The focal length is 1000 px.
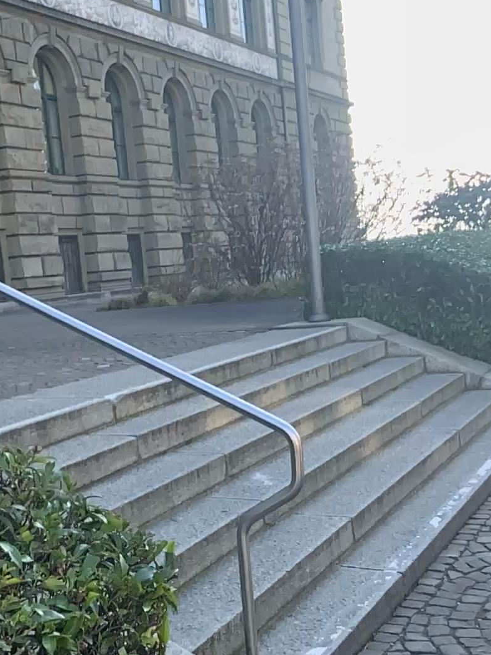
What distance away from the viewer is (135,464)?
474cm

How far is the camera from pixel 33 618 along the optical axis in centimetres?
203

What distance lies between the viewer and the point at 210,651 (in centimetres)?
339

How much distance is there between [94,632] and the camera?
218 cm

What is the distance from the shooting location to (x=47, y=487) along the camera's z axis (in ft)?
8.39

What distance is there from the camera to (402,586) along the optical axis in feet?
14.4

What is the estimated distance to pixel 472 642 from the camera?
12.5 feet

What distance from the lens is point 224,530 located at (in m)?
4.28

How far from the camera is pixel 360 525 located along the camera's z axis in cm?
496
